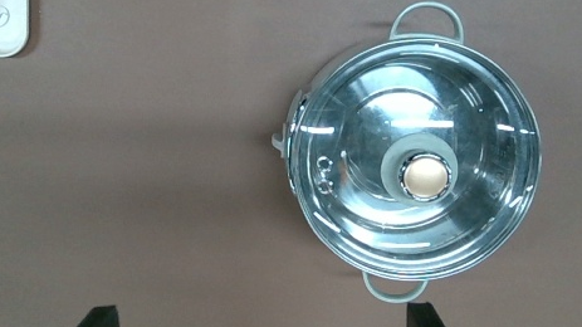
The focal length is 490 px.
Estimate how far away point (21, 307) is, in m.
0.66
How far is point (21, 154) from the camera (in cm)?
62.6
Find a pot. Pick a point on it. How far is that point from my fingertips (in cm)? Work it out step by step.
Where the fingertips would meet: pixel (263, 312), depth: about 16.4 cm
Pot: pixel (409, 142), depth: about 43.5 cm
Ahead = object depth - fingertip depth = 43.5 - 16.4 = 27.1 cm
Right of the fingertips: about 11.2 cm
Down from the fingertips: about -5.3 cm
Total distance = sqrt(ahead^2 + right^2 + down^2) = sqrt(27.1^2 + 11.2^2 + (-5.3)^2) = 29.8 cm
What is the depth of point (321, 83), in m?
0.47
